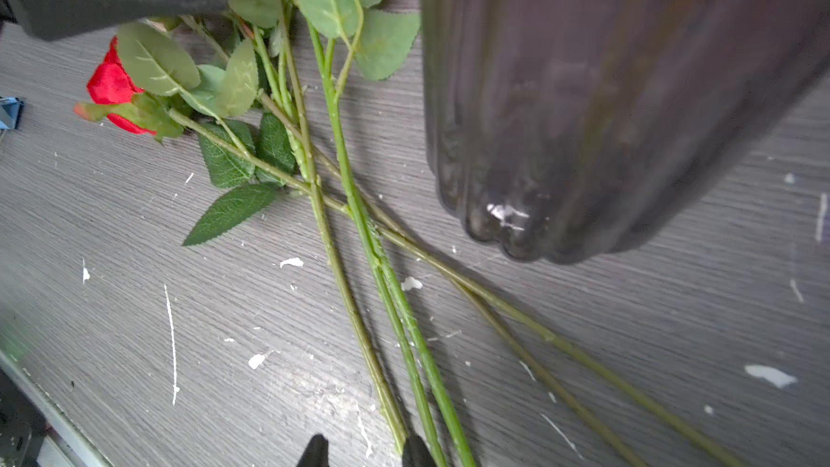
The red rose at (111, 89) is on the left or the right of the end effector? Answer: Left, no doubt.
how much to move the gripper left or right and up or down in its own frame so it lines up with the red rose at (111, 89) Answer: Shift 0.165 metres left and 0.093 metres up.
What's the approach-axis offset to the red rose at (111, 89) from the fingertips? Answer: Roughly 0.174 metres.
